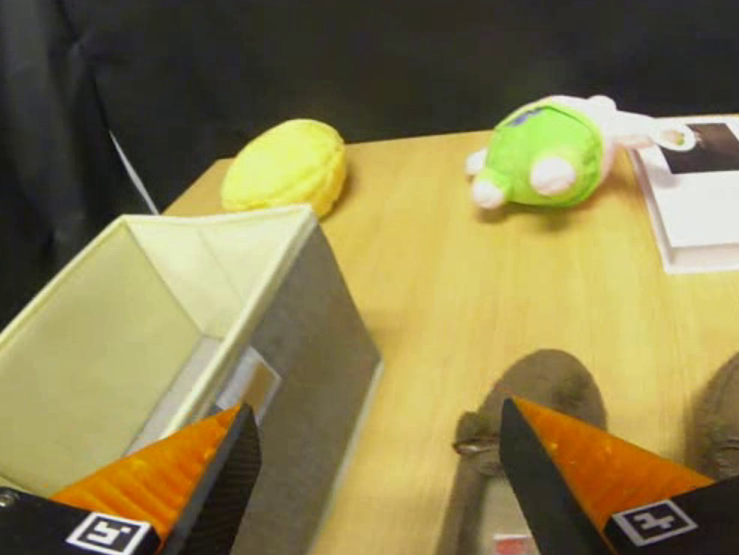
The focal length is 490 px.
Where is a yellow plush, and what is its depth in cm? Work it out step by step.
Location: (285, 168)
Edges: (231, 163), (348, 170)
Apparent size = √((348 − 231)² + (170 − 163)²) = 117 px
Actual size ≈ 14.3 cm
Depth = focal length × actual size / apparent size = 490 × 14.3 / 117 = 59.9 cm
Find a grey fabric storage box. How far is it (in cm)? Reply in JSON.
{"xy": [299, 353], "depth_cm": 25.8}
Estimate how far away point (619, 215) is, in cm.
46.4
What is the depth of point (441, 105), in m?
0.779
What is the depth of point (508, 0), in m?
0.647
